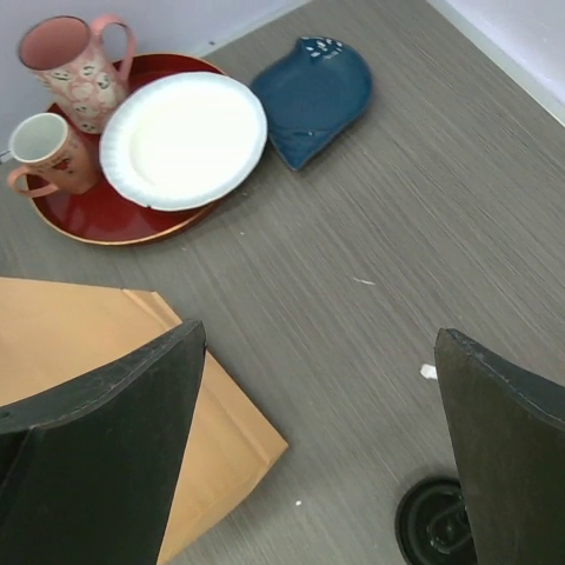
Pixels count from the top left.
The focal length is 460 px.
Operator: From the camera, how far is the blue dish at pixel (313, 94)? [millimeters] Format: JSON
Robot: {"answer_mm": 600}
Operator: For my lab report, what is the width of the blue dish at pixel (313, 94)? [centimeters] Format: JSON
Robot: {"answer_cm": 16.1}
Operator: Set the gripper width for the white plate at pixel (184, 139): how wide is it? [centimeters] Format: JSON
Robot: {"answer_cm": 20.7}
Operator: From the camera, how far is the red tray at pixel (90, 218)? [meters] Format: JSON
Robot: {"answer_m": 0.575}
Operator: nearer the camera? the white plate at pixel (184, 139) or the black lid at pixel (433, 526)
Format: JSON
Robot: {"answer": "black lid"}
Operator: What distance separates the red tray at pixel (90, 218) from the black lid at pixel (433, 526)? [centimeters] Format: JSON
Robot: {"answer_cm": 51.8}
